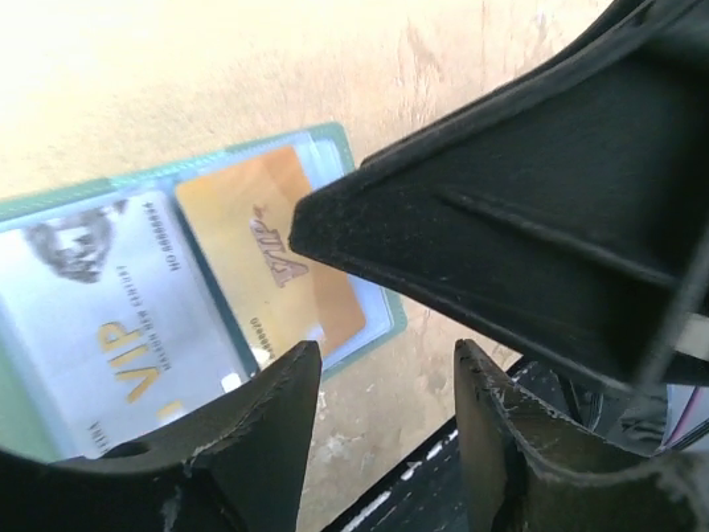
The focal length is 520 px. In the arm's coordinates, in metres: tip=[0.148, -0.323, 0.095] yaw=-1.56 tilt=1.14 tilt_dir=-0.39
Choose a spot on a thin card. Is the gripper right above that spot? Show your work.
Thin card: at (106, 303)
Going straight down, the gripper lands at: (385, 351)
Offset right in the picture ≈ -0.057 m
Offset up in the picture ≈ 0.016 m
Picture right, in the arm's axes = (cos(yaw), sin(yaw)) = (cos(-1.56), sin(-1.56)) = (0.011, -1.000)
Picture up, in the arm's axes = (-sin(yaw), cos(yaw)) = (1.000, 0.011)
Move = offset right × picture right + offset up × picture up = -0.057 × (0.011, -1.000) + 0.016 × (1.000, 0.011) = (0.015, 0.057) m
Goal = tip + move = (0.148, -0.323) + (0.015, 0.057) = (0.163, -0.266) m
Distance to move = √(0.015² + 0.057²) = 0.059 m
Lined up (within 0.02 m)? 0.059 ≥ 0.02, so no
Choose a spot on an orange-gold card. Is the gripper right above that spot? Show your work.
Orange-gold card: at (289, 299)
Going straight down, the gripper lands at: (385, 351)
Offset right in the picture ≈ 0.011 m, ignoring height (the point only appears left of the landing spot because of the viewpoint)
Offset up in the picture ≈ 0.022 m
Picture right, in the arm's axes = (cos(yaw), sin(yaw)) = (cos(-1.56), sin(-1.56)) = (0.011, -1.000)
Picture up, in the arm's axes = (-sin(yaw), cos(yaw)) = (1.000, 0.011)
Move = offset right × picture right + offset up × picture up = 0.011 × (0.011, -1.000) + 0.022 × (1.000, 0.011) = (0.022, -0.011) m
Goal = tip + move = (0.148, -0.323) + (0.022, -0.011) = (0.170, -0.334) m
Distance to move = √(0.022² + (-0.011)²) = 0.025 m
Lined up (within 0.02 m)? 0.025 ≥ 0.02, so no
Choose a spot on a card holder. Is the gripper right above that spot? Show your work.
Card holder: at (70, 352)
Going straight down, the gripper lands at: (385, 351)
Offset right in the picture ≈ -0.066 m
Offset up in the picture ≈ 0.000 m
Picture right, in the arm's axes = (cos(yaw), sin(yaw)) = (cos(-1.56), sin(-1.56)) = (0.011, -1.000)
Picture up, in the arm's axes = (-sin(yaw), cos(yaw)) = (1.000, 0.011)
Move = offset right × picture right + offset up × picture up = -0.066 × (0.011, -1.000) + 0.000 × (1.000, 0.011) = (-0.001, 0.066) m
Goal = tip + move = (0.148, -0.323) + (-0.001, 0.066) = (0.147, -0.257) m
Distance to move = √((-0.001)² + 0.066²) = 0.066 m
Lined up (within 0.02 m)? 0.066 ≥ 0.02, so no
